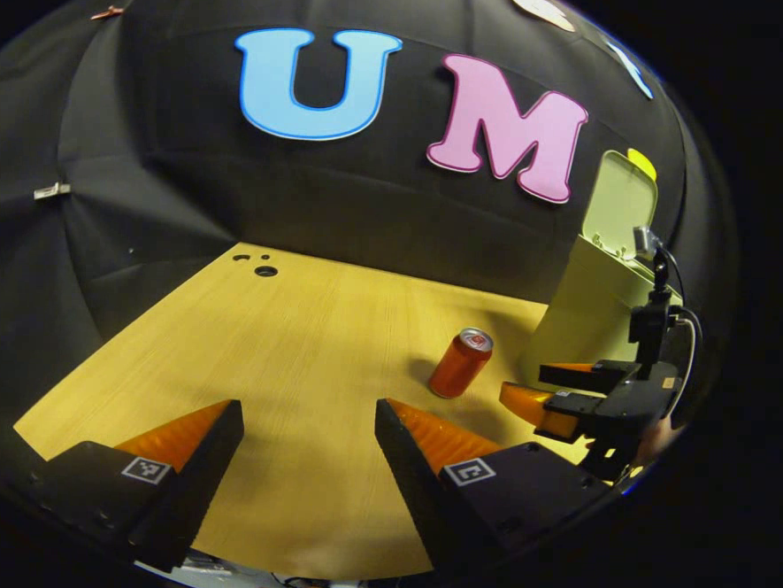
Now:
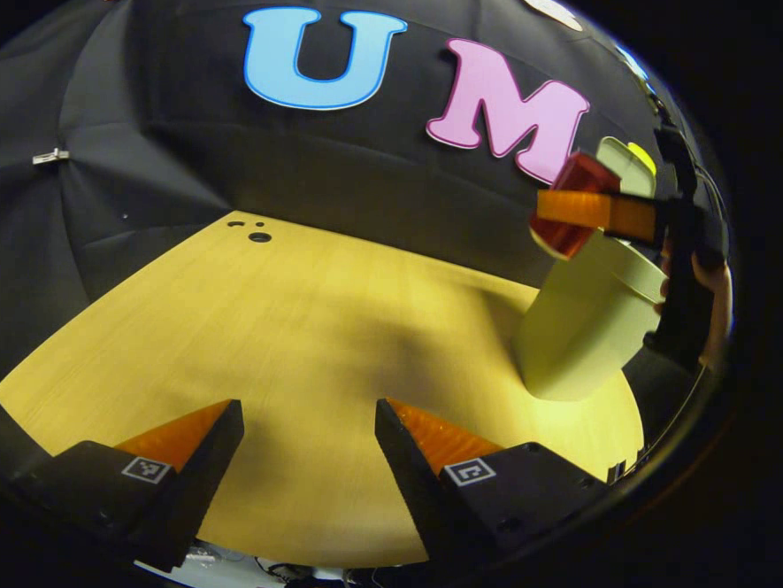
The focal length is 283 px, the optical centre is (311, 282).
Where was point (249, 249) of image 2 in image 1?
[256, 283]
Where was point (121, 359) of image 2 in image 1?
[139, 398]
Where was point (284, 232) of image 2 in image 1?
[290, 264]
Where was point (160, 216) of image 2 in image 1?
[166, 249]
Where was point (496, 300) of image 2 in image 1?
[503, 321]
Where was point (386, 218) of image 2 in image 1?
[390, 245]
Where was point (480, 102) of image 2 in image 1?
[480, 122]
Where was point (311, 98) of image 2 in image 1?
[310, 128]
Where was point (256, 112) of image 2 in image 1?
[255, 143]
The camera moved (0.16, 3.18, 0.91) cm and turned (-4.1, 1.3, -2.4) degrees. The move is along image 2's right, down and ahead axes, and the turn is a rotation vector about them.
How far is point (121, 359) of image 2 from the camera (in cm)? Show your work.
In image 1: (139, 398)
Lens distortion: too large to triangulate
Estimated depth ≈ 29.2 cm
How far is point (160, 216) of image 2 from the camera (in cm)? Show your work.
In image 1: (166, 249)
Lens distortion: too large to triangulate
Estimated depth ≈ 66.6 cm
